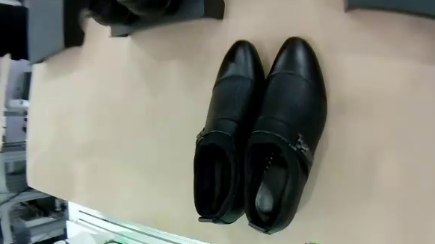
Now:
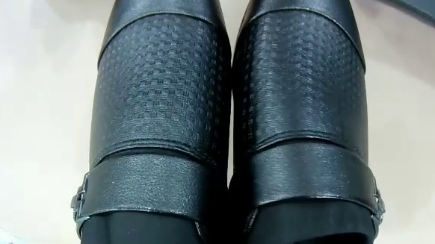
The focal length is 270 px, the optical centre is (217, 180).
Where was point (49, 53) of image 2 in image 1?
[147, 81]
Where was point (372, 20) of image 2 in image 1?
[369, 23]
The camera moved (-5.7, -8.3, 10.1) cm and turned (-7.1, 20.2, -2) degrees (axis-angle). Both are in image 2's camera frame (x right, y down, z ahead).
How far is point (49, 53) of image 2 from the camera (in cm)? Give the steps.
In image 1: (147, 81)
Lens distortion: too large to triangulate
Depth ≈ 28.4 cm
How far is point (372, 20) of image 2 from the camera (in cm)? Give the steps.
In image 1: (369, 23)
Lens distortion: too large to triangulate
Depth ≈ 23.2 cm
